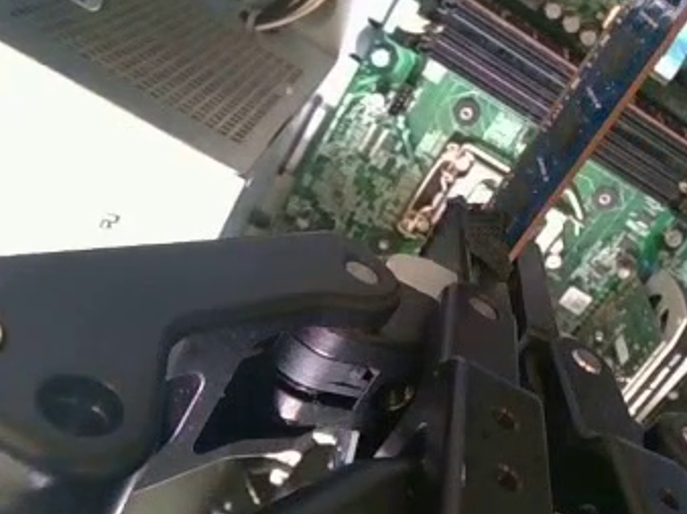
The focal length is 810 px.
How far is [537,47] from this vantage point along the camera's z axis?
0.319m

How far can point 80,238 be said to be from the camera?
0.244 meters

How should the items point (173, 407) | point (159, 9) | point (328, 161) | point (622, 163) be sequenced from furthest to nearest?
1. point (328, 161)
2. point (622, 163)
3. point (159, 9)
4. point (173, 407)

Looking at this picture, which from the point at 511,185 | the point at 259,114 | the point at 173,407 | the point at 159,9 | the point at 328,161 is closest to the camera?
the point at 173,407

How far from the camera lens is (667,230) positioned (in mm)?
360

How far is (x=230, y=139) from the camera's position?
0.800ft

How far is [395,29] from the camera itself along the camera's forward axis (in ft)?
1.072

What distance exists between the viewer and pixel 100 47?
0.251 m

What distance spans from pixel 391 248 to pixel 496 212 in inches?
9.05

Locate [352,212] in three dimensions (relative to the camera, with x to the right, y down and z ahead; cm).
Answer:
(0.5, -2.1, 38.3)

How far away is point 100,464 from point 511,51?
11.72 inches

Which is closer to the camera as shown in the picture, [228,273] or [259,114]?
[228,273]

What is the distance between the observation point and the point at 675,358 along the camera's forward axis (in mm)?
312

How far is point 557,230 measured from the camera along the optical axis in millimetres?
365

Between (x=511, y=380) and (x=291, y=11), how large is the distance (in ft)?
0.854

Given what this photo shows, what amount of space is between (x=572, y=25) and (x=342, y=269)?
244mm

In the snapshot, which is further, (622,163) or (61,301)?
(622,163)

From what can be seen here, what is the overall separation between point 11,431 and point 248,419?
0.041 m

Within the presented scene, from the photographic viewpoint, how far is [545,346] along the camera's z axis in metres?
0.125

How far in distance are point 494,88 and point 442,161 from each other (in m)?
0.041

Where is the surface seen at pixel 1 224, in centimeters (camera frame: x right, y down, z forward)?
(-9.7, -0.9, 24.7)

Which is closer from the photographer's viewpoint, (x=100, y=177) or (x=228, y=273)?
(x=228, y=273)

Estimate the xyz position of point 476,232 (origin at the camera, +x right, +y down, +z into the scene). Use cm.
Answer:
(2.5, -0.5, 15.0)
